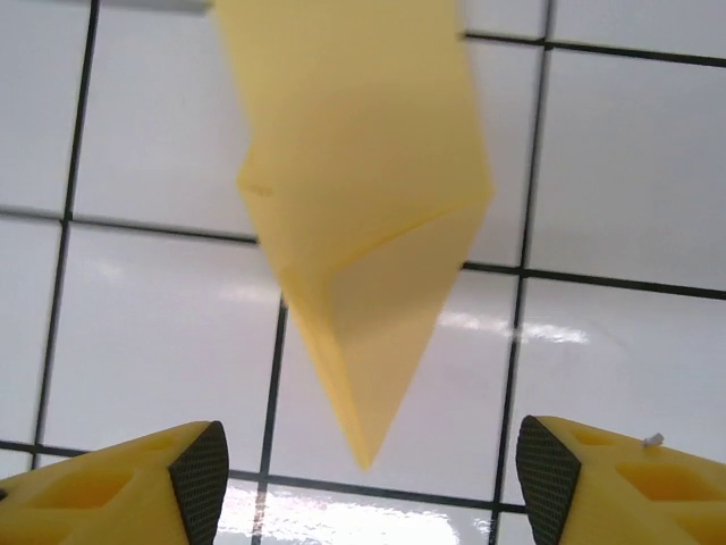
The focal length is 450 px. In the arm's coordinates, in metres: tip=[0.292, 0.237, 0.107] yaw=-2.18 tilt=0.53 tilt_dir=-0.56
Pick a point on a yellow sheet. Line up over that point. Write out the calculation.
Yellow sheet: at (366, 184)
Spot straight below the gripper: (377, 373)
Error right in the picture ≈ -0.002 m
Error up in the picture ≈ 0.082 m
Picture right, in the arm's axes = (cos(yaw), sin(yaw)) = (cos(-2.18), sin(-2.18)) = (-0.572, -0.820)
Picture up, in the arm's axes = (-sin(yaw), cos(yaw)) = (0.820, -0.572)
Move = error right × picture right + error up × picture up = -0.002 × (-0.572, -0.820) + 0.082 × (0.820, -0.572) = (0.068, -0.045) m
New position = tip + move = (0.292, 0.237) + (0.068, -0.045) = (0.360, 0.192) m
Length of the move = √(0.068² + (-0.045)²) = 0.082 m
Lined up before the move (within 0.02 m)? 0.082 ≥ 0.02, so no
